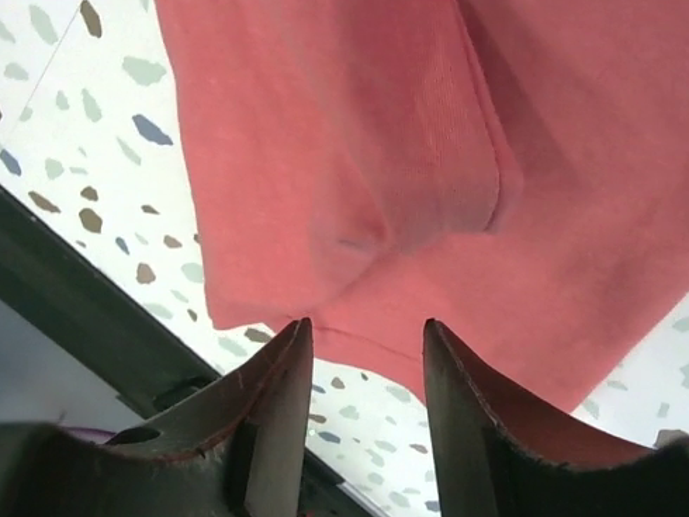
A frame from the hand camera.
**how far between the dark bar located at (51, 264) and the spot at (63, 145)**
10.4 cm

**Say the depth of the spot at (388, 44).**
15.8 cm

